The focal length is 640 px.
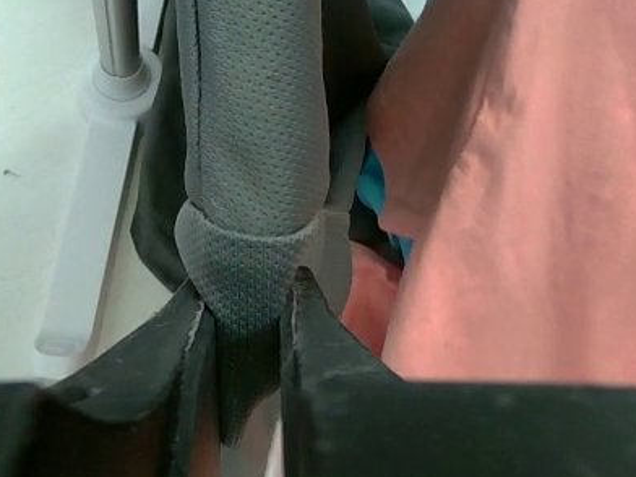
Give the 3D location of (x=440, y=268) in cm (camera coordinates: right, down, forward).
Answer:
(5.0, 1.2, 26.8)

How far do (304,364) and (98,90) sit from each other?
34.4cm

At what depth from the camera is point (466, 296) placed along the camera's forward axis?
0.270 metres

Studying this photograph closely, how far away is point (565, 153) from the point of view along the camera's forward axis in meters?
0.238

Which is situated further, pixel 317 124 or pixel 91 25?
pixel 91 25

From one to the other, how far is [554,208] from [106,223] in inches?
9.79

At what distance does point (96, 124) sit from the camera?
38.8 cm

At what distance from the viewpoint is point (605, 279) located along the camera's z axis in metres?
0.251

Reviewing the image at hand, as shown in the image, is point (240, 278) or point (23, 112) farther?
point (23, 112)

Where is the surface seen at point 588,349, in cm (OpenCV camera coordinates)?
(11.0, 4.5, 26.7)

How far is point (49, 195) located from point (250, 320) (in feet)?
1.030

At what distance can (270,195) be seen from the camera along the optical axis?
0.114 metres

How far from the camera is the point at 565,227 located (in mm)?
248

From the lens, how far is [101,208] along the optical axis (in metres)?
0.374

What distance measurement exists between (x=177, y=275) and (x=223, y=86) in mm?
282

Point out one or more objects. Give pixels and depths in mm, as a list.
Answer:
- t-shirt (586, 137): 233 mm

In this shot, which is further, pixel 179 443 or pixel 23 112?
pixel 23 112

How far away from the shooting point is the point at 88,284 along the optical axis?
35.8 cm
